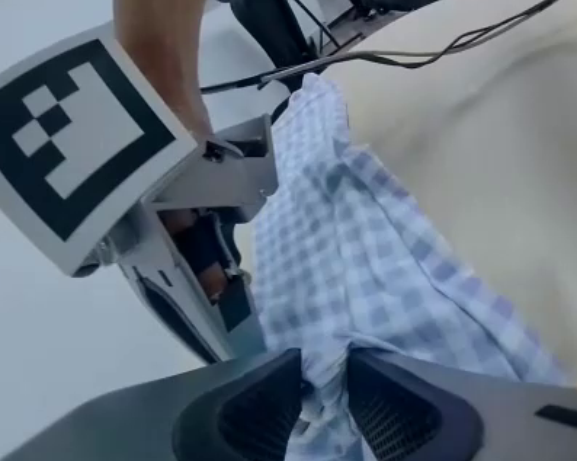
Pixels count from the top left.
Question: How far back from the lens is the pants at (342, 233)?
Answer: 18.3 centimeters.

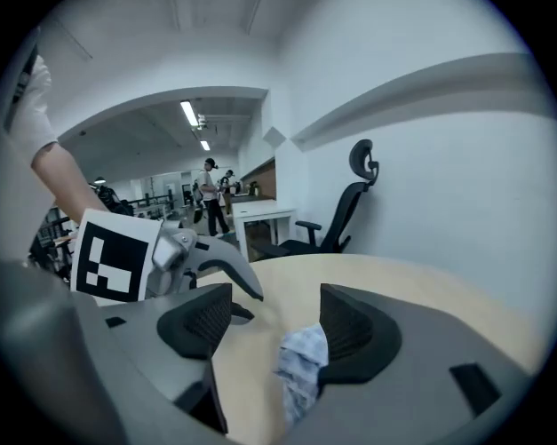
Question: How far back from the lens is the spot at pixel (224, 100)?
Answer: 229.1 centimeters.

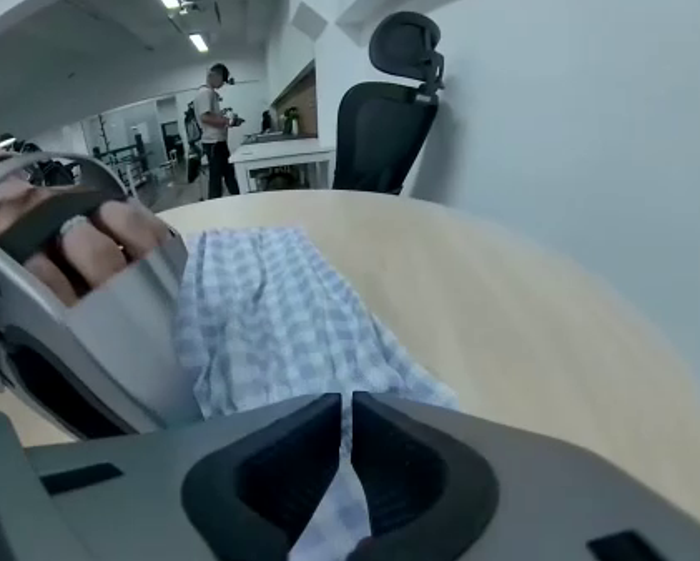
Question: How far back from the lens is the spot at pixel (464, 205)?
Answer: 78.7 centimeters.

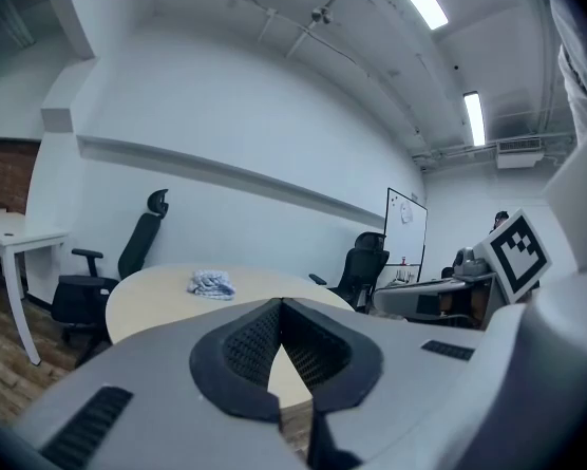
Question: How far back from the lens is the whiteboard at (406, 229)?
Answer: 188.6 centimeters.

